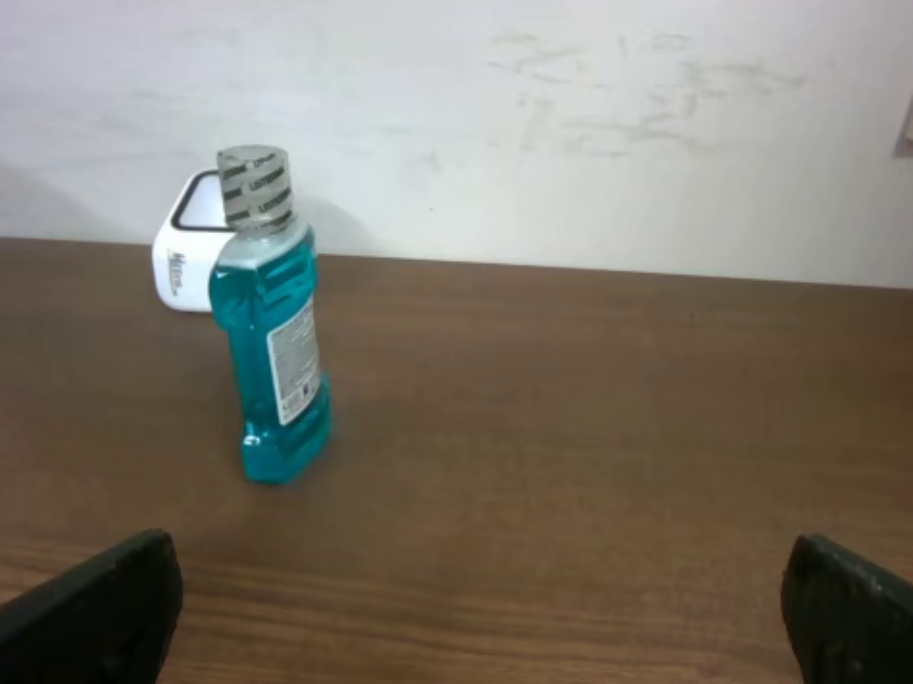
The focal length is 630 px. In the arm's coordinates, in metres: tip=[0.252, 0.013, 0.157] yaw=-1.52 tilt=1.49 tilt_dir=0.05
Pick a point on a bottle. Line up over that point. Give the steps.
Bottle: at (264, 277)
Going straight down, the gripper lands: below the image
Error right in the image ~ -0.098 m
Error up in the image ~ 0.197 m
Image right, in the arm's axes = (cos(yaw), sin(yaw)) = (cos(-1.52), sin(-1.52)) = (0.051, -0.999)
Image up, in the arm's axes = (-sin(yaw), cos(yaw)) = (0.999, 0.051)
Move = error right * image right + error up * image up = -0.098 * (0.051, -0.999) + 0.197 * (0.999, 0.051) = (0.192, 0.108) m
Goal = tip + move = (0.252, 0.013) + (0.192, 0.108) = (0.444, 0.121) m
Length of the move = sqrt(0.192**2 + 0.108**2) = 0.220 m
Lined up before moving (within 0.02 m)? 0.220 >= 0.02, so no
